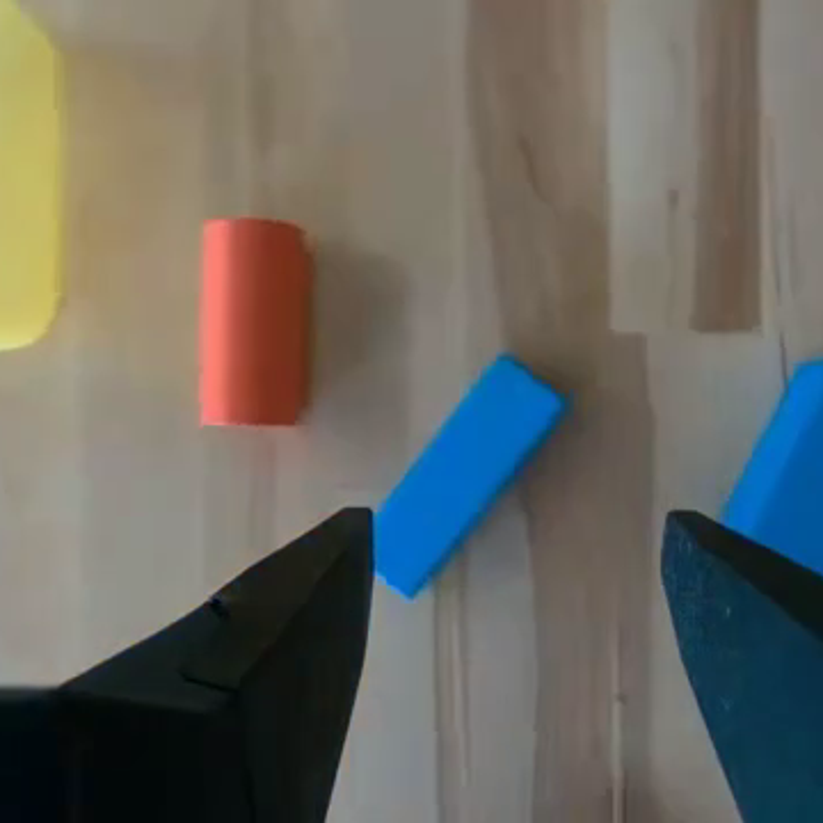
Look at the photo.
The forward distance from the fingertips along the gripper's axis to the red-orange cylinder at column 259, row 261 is 11.6cm.
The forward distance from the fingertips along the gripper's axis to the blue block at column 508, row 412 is 10.2cm.
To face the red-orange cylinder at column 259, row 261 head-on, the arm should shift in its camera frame up.
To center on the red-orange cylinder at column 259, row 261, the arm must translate left.
